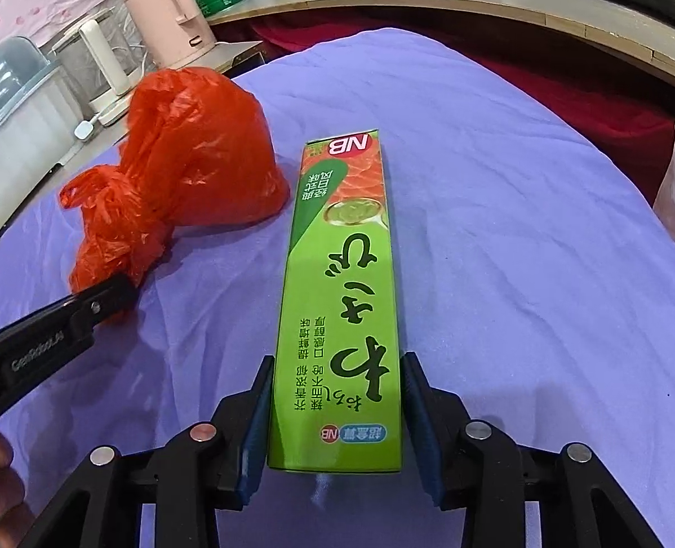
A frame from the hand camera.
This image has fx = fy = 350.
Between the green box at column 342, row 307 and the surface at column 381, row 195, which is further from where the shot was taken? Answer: surface at column 381, row 195
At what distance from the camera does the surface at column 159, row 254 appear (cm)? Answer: 17.7
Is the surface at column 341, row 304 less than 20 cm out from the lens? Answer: yes
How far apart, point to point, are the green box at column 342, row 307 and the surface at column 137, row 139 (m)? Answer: 0.134
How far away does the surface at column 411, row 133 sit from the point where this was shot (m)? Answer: 0.201
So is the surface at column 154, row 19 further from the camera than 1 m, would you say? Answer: no
